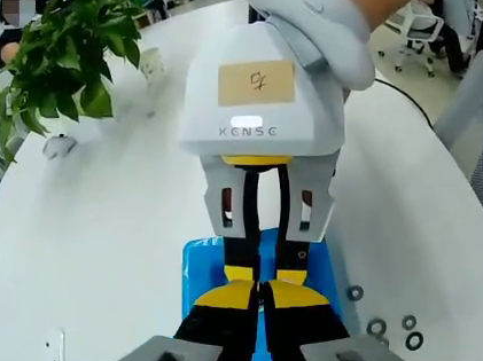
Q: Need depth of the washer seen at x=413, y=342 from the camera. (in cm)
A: Around 14.8 centimetres
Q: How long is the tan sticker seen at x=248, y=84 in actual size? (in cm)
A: Around 2.5 centimetres
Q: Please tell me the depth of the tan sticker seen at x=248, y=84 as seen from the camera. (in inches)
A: Around 3.0 inches
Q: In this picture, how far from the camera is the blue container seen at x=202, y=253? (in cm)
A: Around 20.3 centimetres
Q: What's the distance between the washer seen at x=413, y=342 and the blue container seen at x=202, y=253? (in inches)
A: Around 8.6 inches
